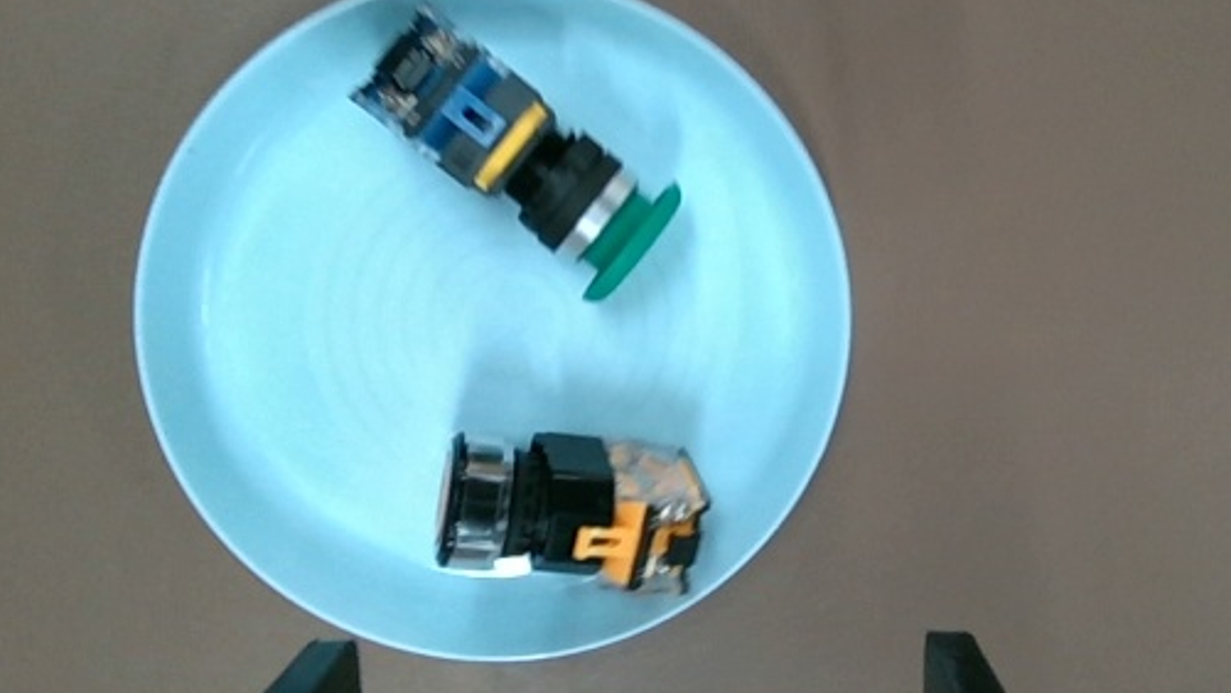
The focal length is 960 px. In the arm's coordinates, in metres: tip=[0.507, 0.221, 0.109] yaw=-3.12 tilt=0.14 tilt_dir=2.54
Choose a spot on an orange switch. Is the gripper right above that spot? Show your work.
Orange switch: pixel (573, 514)
Spot straight below the gripper: (630, 478)
Error right in the picture ≈ -0.015 m
Error up in the picture ≈ -0.006 m
Picture right, in the arm's axes = (cos(yaw), sin(yaw)) = (cos(-3.12), sin(-3.12)) = (-1.000, -0.022)
Picture up, in the arm's axes = (-sin(yaw), cos(yaw)) = (0.022, -1.000)
Move = error right * picture right + error up * picture up = -0.015 * (-1.000, -0.022) + (-0.006) * (0.022, -1.000) = (0.015, 0.006) m
Target = tip + move = (0.507, 0.221) + (0.015, 0.006) = (0.522, 0.227) m
Distance to move = sqrt(0.015^2 + 0.006^2) = 0.016 m
Lined up (within 0.02 m)? 0.016 < 0.02, so yes
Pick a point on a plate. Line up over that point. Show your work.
Plate: pixel (283, 310)
Spot straight below the gripper: (630, 478)
Error right in the picture ≈ -0.092 m
Error up in the picture ≈ 0.043 m
Picture right, in the arm's axes = (cos(yaw), sin(yaw)) = (cos(-3.12), sin(-3.12)) = (-1.000, -0.022)
Picture up, in the arm's axes = (-sin(yaw), cos(yaw)) = (0.022, -1.000)
Move = error right * picture right + error up * picture up = -0.092 * (-1.000, -0.022) + 0.043 * (0.022, -1.000) = (0.093, -0.041) m
Target = tip + move = (0.507, 0.221) + (0.093, -0.041) = (0.600, 0.180) m
Distance to move = sqrt(0.093^2 + (-0.041)^2) = 0.102 m
Already lined up (within 0.02 m)? 0.102 >= 0.02, so no
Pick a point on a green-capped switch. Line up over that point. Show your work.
Green-capped switch: pixel (517, 158)
Spot straight below the gripper: (630, 478)
Error right in the picture ≈ -0.025 m
Error up in the picture ≈ 0.084 m
Picture right, in the arm's axes = (cos(yaw), sin(yaw)) = (cos(-3.12), sin(-3.12)) = (-1.000, -0.022)
Picture up, in the arm's axes = (-sin(yaw), cos(yaw)) = (0.022, -1.000)
Move = error right * picture right + error up * picture up = -0.025 * (-1.000, -0.022) + 0.084 * (0.022, -1.000) = (0.027, -0.083) m
Target = tip + move = (0.507, 0.221) + (0.027, -0.083) = (0.534, 0.138) m
Distance to move = sqrt(0.027^2 + (-0.083)^2) = 0.087 m
Already lined up (within 0.02 m)? 0.087 >= 0.02, so no
